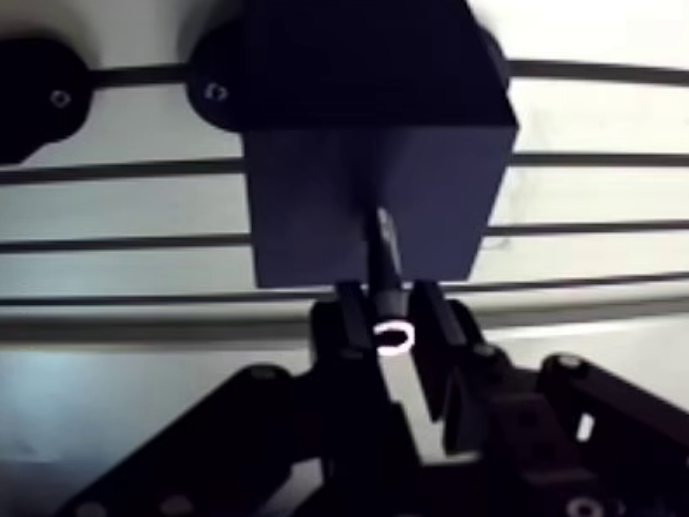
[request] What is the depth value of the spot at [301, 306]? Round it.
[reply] I'd estimate 37 cm.
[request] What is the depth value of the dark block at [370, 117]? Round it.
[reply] I'd estimate 17 cm.
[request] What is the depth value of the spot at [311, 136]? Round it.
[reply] I'd estimate 17 cm.
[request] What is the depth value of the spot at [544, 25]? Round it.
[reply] I'd estimate 23 cm.
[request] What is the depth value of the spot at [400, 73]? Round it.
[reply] I'd estimate 18 cm.
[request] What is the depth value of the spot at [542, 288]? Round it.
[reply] I'd estimate 37 cm.
